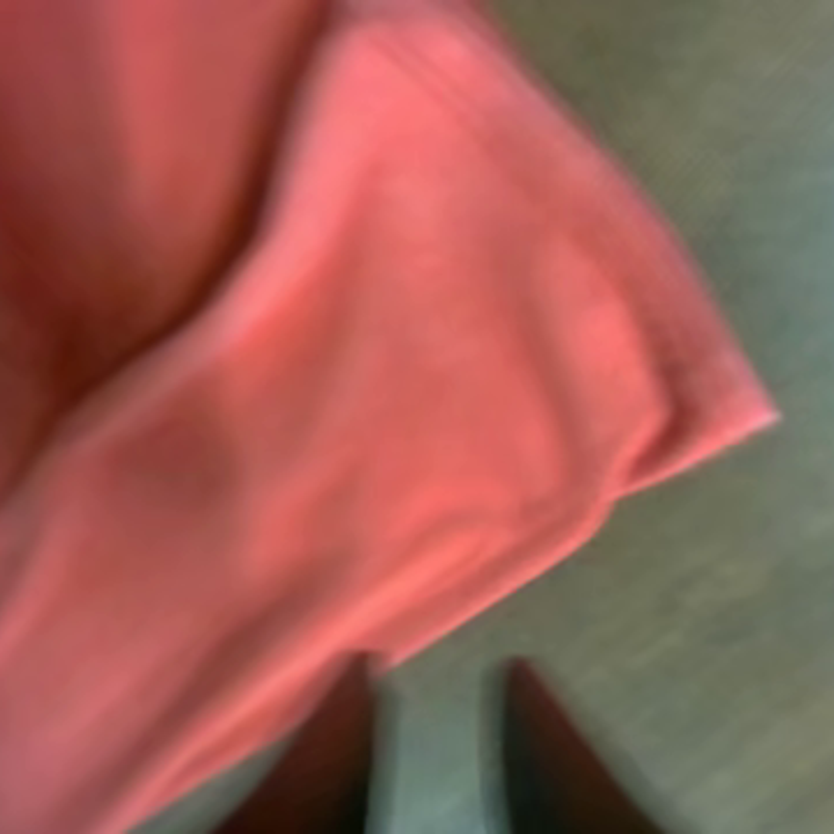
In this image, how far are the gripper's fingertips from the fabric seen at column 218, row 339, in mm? approx 170 millimeters
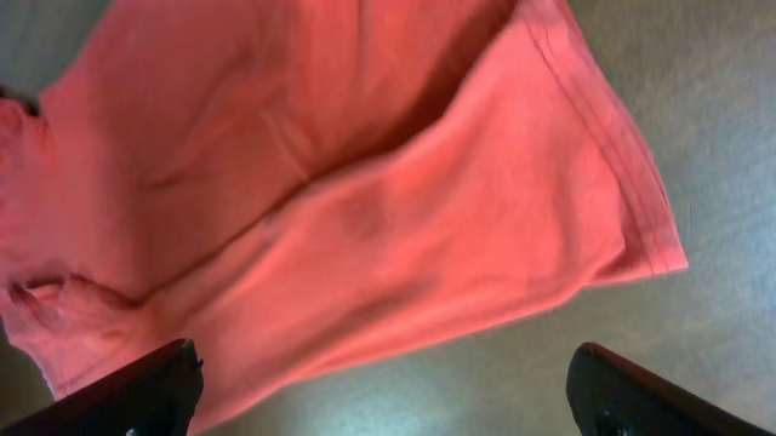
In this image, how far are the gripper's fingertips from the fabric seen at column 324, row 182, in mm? approx 193 millimeters
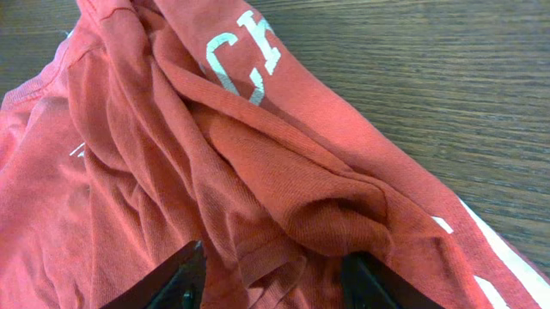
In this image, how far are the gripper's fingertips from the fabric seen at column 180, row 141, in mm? approx 60 millimeters
